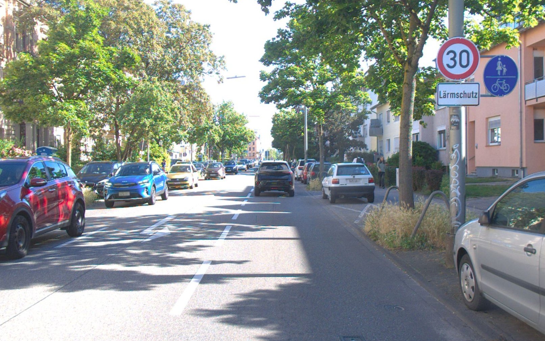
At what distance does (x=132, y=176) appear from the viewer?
19.7 m

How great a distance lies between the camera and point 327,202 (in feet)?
65.7

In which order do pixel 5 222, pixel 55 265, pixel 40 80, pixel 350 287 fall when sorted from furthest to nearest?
pixel 40 80 → pixel 5 222 → pixel 55 265 → pixel 350 287

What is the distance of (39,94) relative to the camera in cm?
1839

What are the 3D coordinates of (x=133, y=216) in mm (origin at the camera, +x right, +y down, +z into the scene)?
(-3870, 1223, 15298)

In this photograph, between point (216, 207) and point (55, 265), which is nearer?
point (55, 265)

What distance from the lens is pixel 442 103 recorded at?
779 cm

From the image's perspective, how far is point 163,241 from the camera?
10.1 meters

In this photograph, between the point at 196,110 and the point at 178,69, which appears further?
the point at 196,110

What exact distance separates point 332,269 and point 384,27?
655cm

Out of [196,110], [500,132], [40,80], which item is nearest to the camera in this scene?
[40,80]

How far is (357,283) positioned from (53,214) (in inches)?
245

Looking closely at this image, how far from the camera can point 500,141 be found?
32.5 metres

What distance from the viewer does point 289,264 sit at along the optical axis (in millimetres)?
8162

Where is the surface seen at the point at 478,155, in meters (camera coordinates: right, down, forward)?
(13.46, -0.91, 35.51)

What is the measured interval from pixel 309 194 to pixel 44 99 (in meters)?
12.1

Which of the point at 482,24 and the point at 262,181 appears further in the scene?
the point at 262,181

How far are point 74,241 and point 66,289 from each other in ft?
14.7

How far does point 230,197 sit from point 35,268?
575 inches

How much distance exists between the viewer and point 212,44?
146 ft

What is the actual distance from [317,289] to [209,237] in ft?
14.9

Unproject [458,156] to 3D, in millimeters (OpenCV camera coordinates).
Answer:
(13503, -977, 39546)

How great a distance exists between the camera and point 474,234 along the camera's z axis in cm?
569
